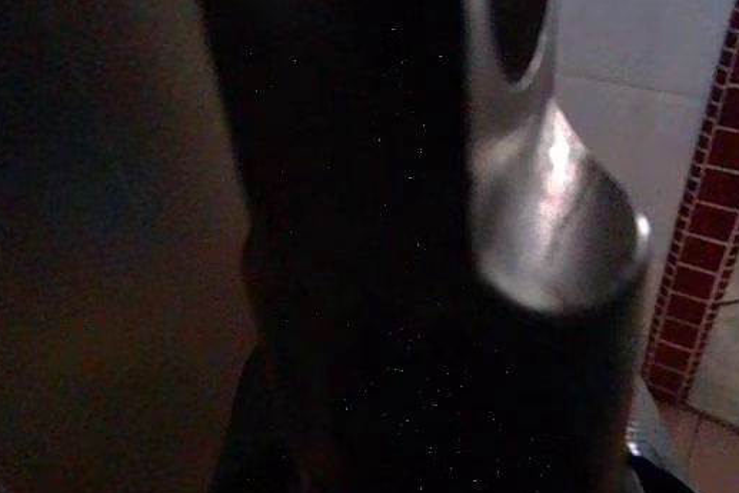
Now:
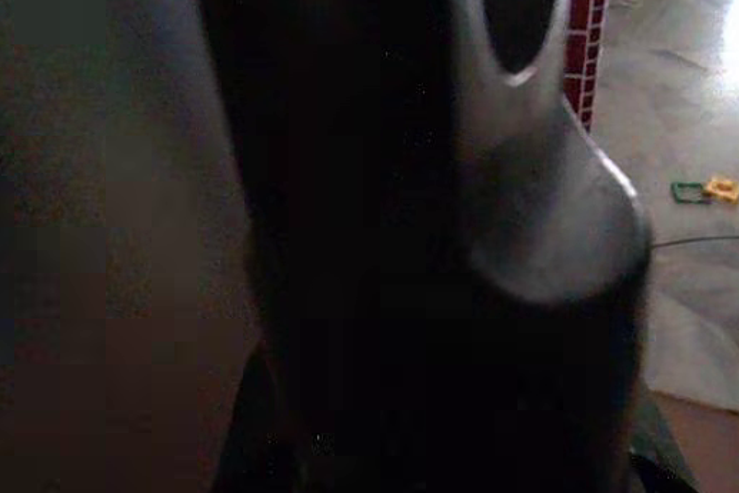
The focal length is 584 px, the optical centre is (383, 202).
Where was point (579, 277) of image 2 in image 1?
on the gripper
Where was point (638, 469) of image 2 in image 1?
on the gripper
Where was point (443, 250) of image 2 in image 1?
on the gripper
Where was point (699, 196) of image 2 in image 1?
out of view
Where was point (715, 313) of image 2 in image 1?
out of view
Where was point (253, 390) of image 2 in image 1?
on the gripper
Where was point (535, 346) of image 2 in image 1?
on the gripper
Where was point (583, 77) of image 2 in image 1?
out of view
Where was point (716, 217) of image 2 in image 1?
out of view
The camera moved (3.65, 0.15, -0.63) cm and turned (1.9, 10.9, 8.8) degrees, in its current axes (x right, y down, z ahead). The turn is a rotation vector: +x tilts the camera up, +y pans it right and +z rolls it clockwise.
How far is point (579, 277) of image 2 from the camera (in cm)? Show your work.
Same point in image 1: it moves with the camera, so can't triangulate
Estimated depth ≈ 5.6 cm
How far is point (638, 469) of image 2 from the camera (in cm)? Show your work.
Same point in image 1: it moves with the camera, so can't triangulate
Estimated depth ≈ 6.5 cm
